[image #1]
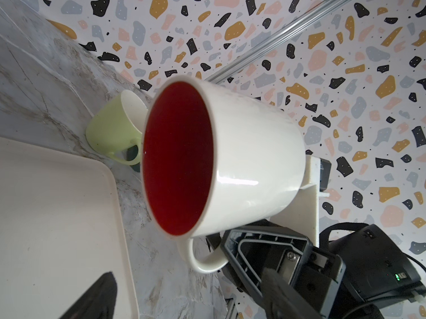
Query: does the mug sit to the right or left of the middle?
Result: left
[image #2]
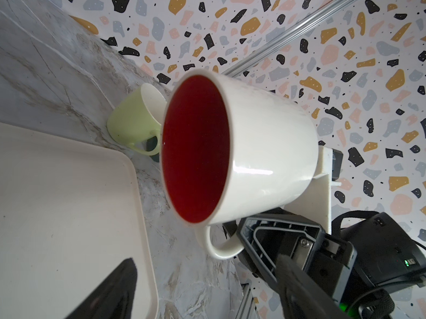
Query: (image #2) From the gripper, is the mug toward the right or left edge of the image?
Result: left
